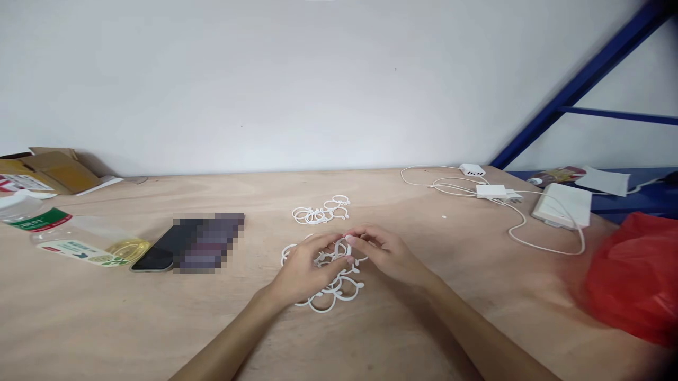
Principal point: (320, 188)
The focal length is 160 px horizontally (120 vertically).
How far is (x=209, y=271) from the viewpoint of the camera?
0.284 meters

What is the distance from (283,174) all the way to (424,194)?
0.471 metres

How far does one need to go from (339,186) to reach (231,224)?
1.079ft

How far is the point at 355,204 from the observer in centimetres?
44.7

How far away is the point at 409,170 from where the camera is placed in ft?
1.990

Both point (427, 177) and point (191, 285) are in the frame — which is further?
point (427, 177)

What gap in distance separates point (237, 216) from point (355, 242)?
0.313m

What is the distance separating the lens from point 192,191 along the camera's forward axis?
20.85 inches

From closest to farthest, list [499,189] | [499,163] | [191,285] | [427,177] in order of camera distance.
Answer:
[191,285], [499,189], [427,177], [499,163]

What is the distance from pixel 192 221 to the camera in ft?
1.233

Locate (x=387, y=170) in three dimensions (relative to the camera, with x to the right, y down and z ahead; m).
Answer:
(0.247, -0.090, 0.605)

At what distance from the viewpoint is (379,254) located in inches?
8.74

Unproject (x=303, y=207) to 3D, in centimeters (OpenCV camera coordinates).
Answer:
(-4.7, 6.6, 44.0)

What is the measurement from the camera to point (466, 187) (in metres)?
0.512

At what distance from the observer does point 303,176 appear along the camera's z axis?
1.921 ft

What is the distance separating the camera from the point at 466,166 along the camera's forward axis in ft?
1.935

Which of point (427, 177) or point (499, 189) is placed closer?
point (499, 189)

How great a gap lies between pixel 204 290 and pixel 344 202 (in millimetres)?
359

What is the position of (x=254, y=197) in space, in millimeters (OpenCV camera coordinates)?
(-199, 36, 493)

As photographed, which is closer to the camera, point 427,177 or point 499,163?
point 427,177

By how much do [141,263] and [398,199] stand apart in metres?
0.610

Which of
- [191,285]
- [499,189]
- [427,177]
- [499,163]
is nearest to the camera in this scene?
[191,285]

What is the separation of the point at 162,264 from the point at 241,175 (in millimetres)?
406
